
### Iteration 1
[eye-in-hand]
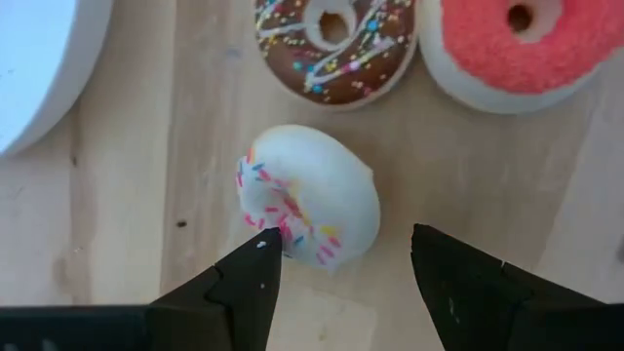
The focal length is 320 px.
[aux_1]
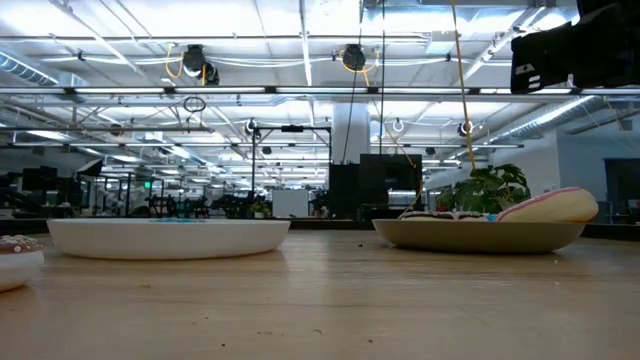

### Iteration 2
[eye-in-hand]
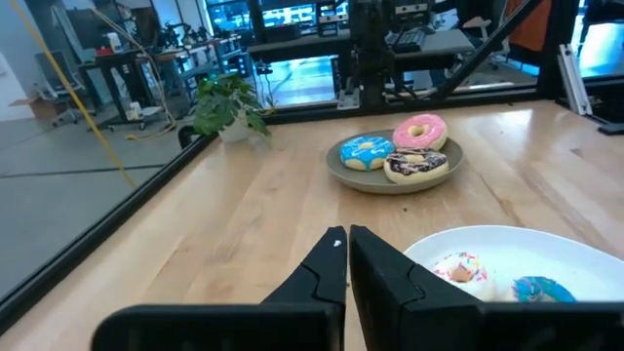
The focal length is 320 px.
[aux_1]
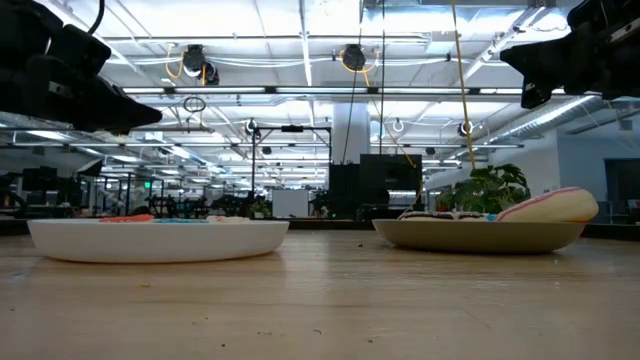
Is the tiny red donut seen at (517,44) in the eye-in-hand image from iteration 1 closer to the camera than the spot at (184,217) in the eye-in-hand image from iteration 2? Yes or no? Yes.
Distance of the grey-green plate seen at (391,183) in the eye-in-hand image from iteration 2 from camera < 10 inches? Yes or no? No.
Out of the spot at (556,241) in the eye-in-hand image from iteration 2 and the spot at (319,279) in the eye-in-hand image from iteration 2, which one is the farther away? The spot at (556,241) in the eye-in-hand image from iteration 2.
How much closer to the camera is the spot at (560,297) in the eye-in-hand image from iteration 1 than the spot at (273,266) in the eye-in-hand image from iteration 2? 10.8 inches.
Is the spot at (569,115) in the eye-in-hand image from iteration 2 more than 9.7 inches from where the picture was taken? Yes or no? Yes.
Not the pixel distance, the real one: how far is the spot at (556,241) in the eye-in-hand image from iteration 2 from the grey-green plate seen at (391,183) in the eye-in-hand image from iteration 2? 8.0 inches.
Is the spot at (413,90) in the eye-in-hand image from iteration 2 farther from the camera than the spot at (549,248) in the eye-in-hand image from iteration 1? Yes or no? Yes.
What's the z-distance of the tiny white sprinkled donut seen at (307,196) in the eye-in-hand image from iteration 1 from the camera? 3.9 inches.
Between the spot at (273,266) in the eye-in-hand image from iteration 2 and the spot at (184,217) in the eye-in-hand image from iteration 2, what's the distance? 7.1 inches.
